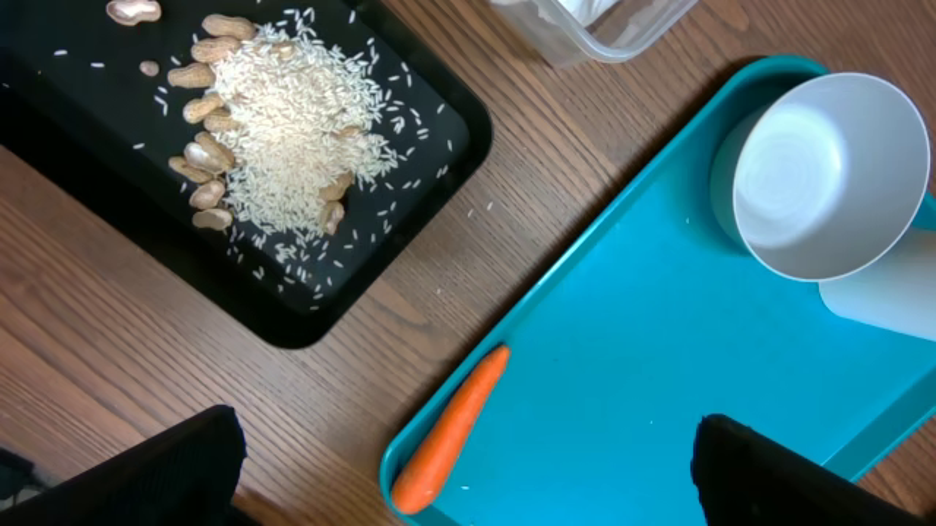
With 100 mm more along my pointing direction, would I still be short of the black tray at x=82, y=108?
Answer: yes
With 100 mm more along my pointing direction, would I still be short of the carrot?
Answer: yes
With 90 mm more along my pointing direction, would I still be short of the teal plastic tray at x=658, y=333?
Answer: yes
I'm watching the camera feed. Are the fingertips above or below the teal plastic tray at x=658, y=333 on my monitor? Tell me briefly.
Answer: The fingertips appear below the teal plastic tray at x=658, y=333 in the photo.
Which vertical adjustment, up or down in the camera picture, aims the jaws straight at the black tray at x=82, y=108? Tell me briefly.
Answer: Direction: up.
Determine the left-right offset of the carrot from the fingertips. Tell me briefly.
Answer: Approximately 28 mm to the left.
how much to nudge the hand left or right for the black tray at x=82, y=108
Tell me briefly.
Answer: Best guess: 227 mm to the left.
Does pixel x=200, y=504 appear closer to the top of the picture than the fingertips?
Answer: No.
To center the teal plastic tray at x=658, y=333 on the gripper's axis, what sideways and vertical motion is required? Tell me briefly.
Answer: You'd move 136 mm to the right and 123 mm down.
